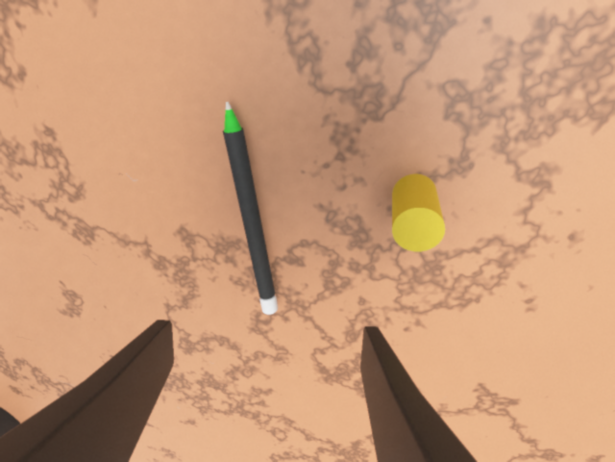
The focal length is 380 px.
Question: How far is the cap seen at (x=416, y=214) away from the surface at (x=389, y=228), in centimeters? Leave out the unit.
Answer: 4.0

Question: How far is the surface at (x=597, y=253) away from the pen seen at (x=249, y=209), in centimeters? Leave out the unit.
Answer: 14.8

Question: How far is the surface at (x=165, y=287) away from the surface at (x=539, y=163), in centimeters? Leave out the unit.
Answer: 19.4

